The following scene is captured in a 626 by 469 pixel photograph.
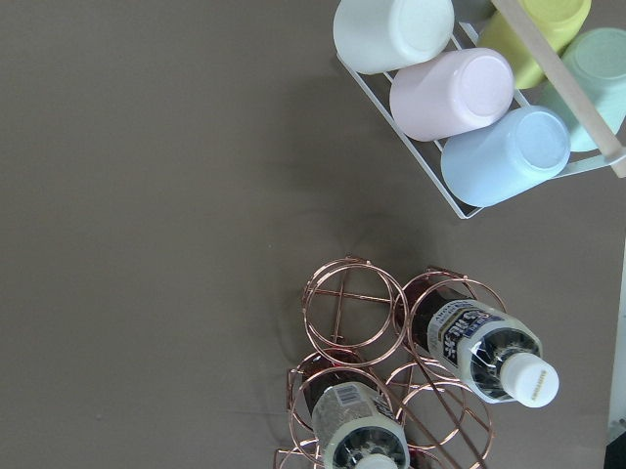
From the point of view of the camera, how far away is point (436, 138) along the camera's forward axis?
402 mm

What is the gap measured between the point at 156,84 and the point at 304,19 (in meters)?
0.171

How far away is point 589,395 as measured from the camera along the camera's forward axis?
1.672ft

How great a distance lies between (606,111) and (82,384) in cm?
55.0

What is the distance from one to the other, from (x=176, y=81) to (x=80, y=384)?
33.4cm

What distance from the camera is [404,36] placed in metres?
0.334

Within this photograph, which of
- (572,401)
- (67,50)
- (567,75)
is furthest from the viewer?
(572,401)

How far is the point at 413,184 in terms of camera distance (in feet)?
1.617

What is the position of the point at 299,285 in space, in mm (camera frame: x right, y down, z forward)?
(-15, 52, 489)

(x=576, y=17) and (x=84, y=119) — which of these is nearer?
(x=576, y=17)

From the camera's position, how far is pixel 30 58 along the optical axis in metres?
0.467

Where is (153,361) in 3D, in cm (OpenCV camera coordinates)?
(-17.0, 13.1, 48.2)

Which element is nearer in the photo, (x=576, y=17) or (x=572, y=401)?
(x=576, y=17)

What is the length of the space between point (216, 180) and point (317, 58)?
16.8 cm

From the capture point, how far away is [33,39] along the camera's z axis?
1.530 feet

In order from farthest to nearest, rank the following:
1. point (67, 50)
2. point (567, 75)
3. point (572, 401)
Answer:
point (572, 401) > point (67, 50) > point (567, 75)

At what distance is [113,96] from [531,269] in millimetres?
485

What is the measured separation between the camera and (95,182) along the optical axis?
47.4 centimetres

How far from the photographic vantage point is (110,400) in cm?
48.0

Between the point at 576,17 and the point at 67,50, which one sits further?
the point at 67,50

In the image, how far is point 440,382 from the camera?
19.28 inches

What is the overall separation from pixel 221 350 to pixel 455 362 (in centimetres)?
25.0

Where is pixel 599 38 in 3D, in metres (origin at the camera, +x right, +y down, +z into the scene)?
(0.217, -0.151, 0.343)
